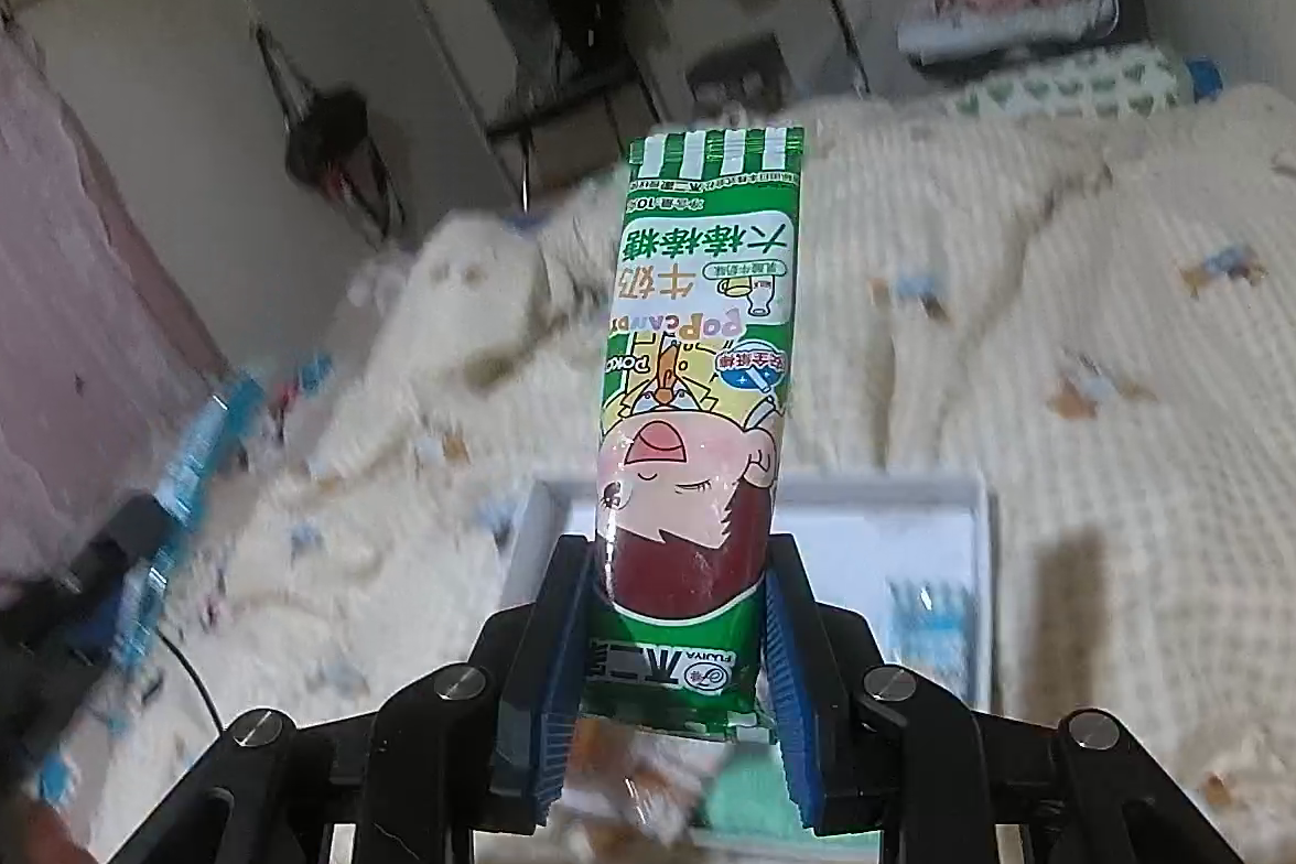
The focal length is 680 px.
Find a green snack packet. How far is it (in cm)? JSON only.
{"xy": [698, 364], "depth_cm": 11.6}
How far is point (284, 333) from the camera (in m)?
1.677
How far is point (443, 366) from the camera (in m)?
0.678
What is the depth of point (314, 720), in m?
0.377
